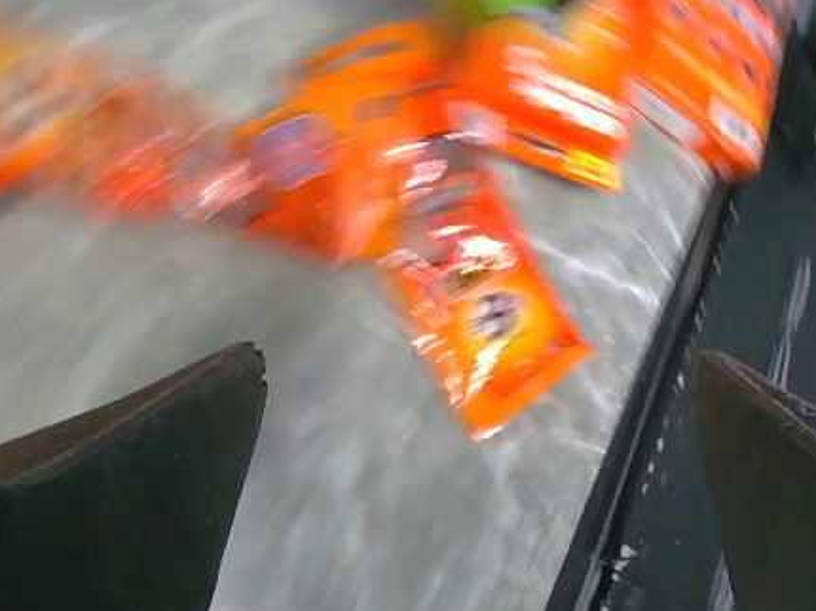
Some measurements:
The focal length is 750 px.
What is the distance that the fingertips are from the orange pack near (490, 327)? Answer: roughly 0.183m
